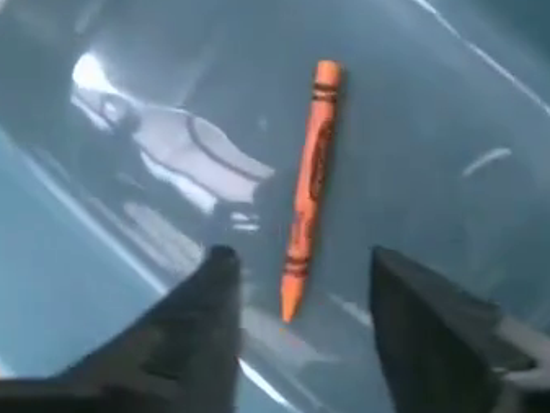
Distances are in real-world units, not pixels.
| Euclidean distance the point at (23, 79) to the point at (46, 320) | 10 cm |
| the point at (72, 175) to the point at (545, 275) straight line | 18 cm |
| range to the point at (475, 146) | 19 cm |
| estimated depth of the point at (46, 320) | 15 cm |
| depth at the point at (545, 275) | 18 cm |
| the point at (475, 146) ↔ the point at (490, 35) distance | 4 cm |
